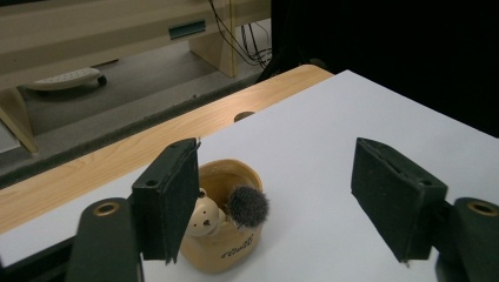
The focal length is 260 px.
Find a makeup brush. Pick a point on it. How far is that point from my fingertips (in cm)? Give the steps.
Where the fingertips would meet: pixel (271, 158), depth ≈ 11.4 cm
Makeup brush: pixel (248, 202), depth ≈ 14.2 cm
Ahead = object depth - fingertip depth = 14.2 - 11.4 = 2.8 cm
Right of the fingertips ≈ -1.0 cm
Down from the fingertips ≈ 2.7 cm
Distance = √(ahead² + right² + down²) = √(2.8² + (-1.0)² + 2.7²) = 4.0 cm
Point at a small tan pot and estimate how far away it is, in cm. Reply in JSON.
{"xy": [213, 252], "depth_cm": 21.0}
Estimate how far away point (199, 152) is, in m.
0.358
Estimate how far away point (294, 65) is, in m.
1.495
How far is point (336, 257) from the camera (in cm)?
25.0
